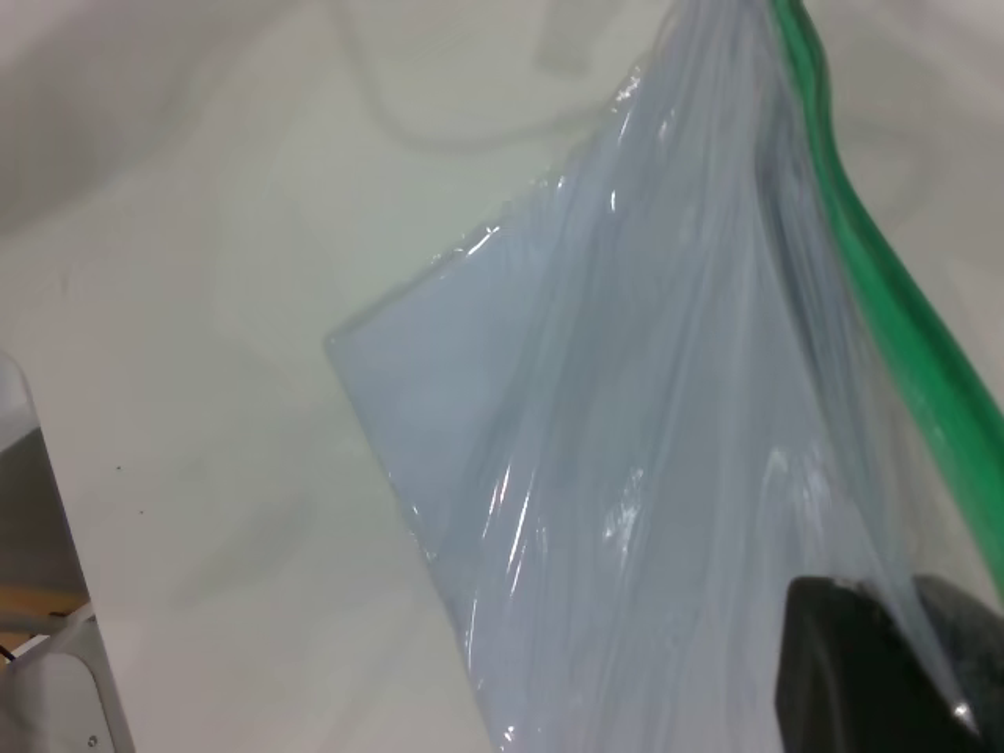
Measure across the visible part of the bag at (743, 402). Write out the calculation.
Real size ≈ 19.9 cm
Endpoints: (418, 539), (939, 320)
Size in pixels = √((939 - 418)² + (539 - 320)²) = 565 px
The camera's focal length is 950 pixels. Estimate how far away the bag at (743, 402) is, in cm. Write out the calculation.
Distance from the camera = focal length · real size / size in pixels = 950 · 19.9 / 565 = 33.5 cm
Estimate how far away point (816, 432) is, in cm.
31.0
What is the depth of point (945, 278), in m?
0.32
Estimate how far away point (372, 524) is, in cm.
37.5
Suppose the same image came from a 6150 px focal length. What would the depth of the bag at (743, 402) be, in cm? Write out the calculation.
Distance from the camera = focal length · real size / size in pixels = 6150 · 19.9 / 565 = 216.6 cm
